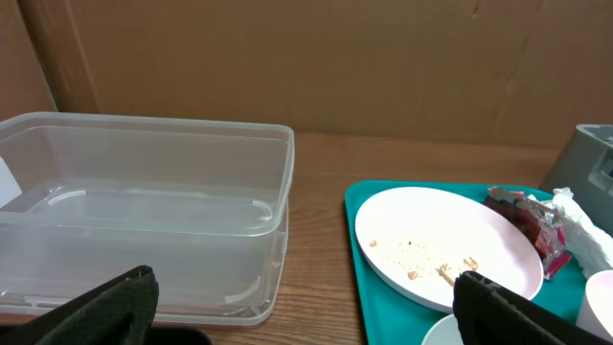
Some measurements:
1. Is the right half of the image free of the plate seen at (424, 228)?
no
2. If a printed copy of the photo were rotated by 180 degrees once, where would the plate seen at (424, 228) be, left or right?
left
